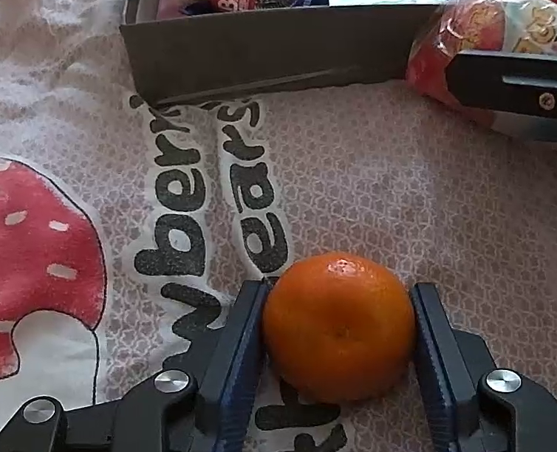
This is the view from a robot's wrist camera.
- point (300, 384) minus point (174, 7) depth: -3.9in
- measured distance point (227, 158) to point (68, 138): 2.4in
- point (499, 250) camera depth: 5.3in
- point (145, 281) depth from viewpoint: 4.9in
